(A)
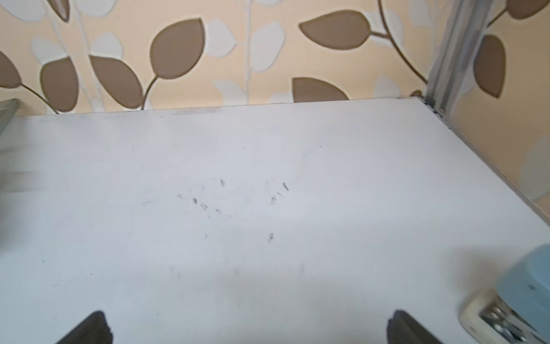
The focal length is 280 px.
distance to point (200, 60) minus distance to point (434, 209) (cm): 17.9
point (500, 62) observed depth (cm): 40.4
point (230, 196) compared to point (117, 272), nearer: point (117, 272)
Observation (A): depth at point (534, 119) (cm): 36.2
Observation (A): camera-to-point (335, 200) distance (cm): 28.9
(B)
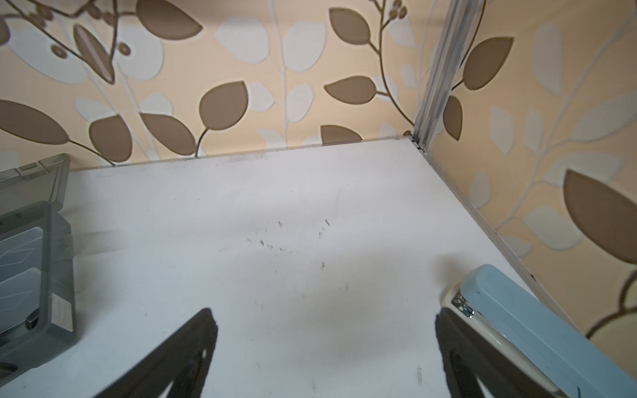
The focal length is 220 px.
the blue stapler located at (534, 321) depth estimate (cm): 19.1
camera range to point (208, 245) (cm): 31.2
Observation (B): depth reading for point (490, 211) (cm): 39.7
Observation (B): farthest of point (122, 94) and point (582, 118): point (122, 94)
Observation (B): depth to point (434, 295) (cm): 26.2
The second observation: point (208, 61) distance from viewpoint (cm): 38.4
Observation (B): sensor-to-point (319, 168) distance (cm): 43.2
